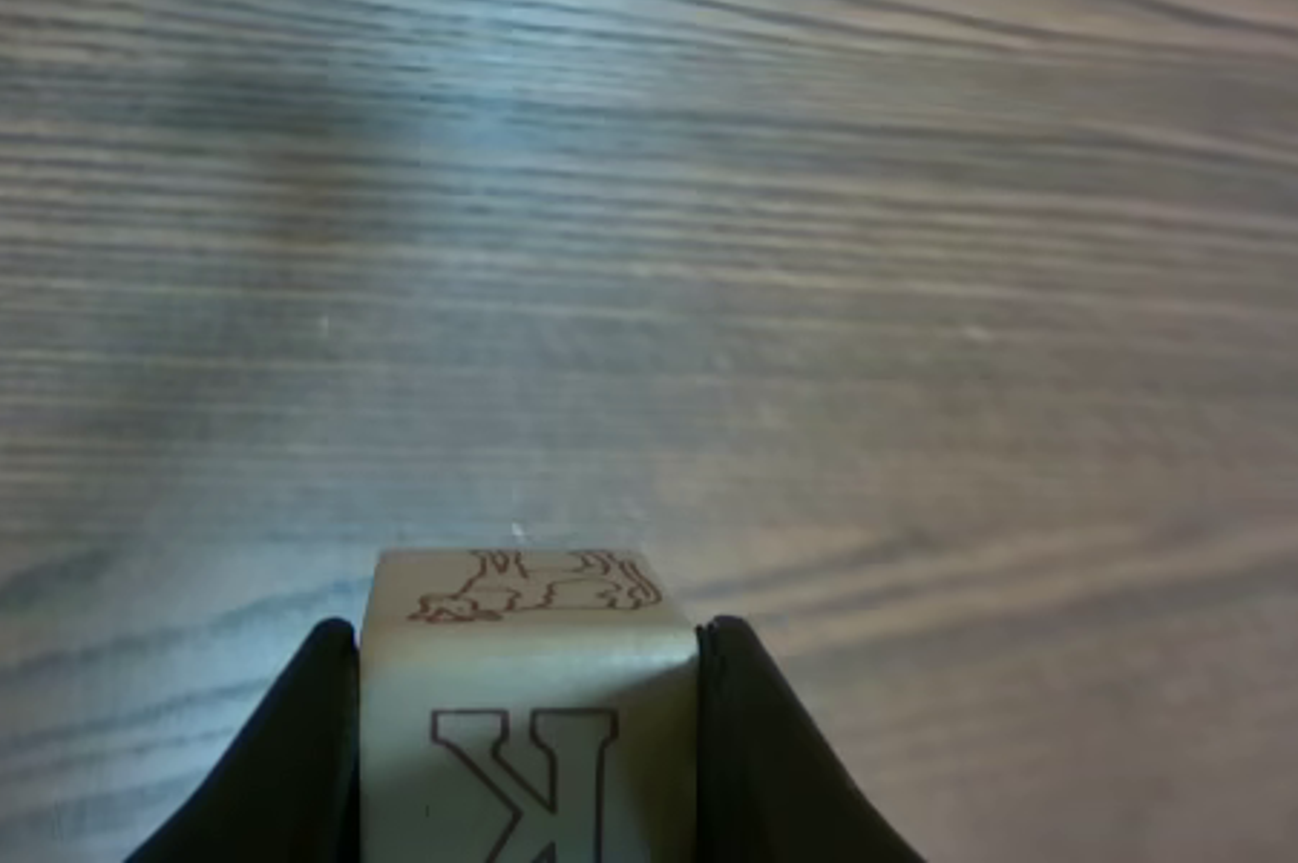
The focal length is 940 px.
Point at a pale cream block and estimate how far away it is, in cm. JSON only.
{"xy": [528, 645], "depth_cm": 8.2}
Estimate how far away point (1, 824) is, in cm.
19.0
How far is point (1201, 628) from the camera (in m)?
0.235
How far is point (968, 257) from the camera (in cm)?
20.5
